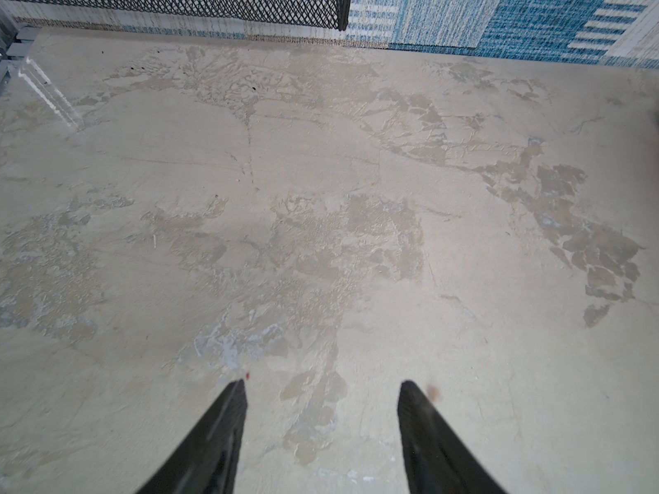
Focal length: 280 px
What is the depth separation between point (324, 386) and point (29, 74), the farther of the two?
Roughly 3.1 inches
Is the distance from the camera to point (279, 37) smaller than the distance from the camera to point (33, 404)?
No
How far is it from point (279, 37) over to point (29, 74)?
Roughly 11.2 inches
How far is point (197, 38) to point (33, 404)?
Roughly 15.0 inches
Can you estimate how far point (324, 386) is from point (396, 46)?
Roughly 16.8 inches
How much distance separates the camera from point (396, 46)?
Roughly 15.6 inches
